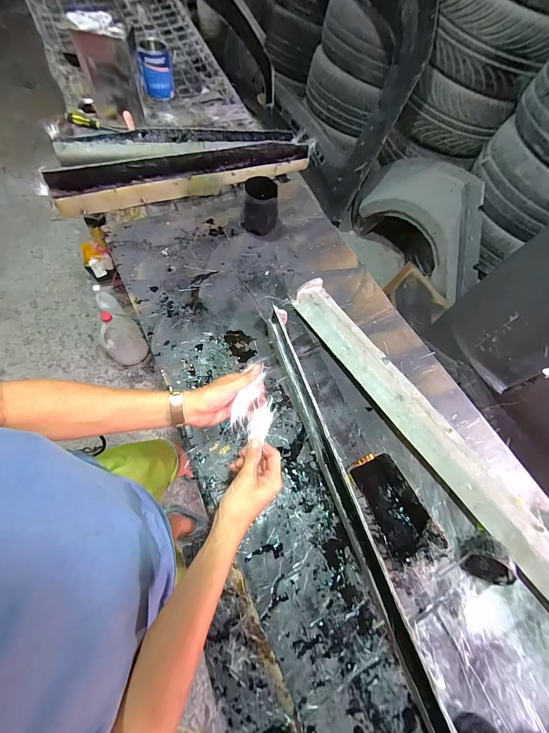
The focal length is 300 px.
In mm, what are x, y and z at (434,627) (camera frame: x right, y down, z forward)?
(284, 463, 531)

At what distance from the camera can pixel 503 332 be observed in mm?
1038

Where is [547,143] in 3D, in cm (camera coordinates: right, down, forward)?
(98.9, -80.9, 108.4)

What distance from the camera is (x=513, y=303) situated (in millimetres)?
1006

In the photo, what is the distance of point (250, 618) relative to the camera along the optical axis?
51.7 cm

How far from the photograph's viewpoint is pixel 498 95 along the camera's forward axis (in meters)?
1.30

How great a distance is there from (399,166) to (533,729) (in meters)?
2.02

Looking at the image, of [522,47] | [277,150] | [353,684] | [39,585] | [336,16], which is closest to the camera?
[39,585]

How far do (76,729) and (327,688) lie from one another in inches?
17.41

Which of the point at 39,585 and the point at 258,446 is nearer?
the point at 39,585

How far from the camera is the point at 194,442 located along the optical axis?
639 millimetres

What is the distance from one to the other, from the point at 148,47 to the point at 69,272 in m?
1.07

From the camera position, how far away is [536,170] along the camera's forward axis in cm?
116.0

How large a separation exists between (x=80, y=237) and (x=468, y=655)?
2.22m

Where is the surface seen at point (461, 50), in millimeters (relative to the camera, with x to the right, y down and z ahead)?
(775, -1309, 1240)

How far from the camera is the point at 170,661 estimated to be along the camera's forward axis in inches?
11.62

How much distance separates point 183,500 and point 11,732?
1142 millimetres

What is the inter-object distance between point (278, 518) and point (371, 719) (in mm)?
319

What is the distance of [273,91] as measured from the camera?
6.588 feet

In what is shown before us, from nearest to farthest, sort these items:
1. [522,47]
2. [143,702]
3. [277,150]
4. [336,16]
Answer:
[143,702] < [277,150] < [522,47] < [336,16]

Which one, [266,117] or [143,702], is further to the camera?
[266,117]

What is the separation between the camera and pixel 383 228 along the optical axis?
1.90 metres

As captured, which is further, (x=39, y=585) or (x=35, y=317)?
(x=35, y=317)
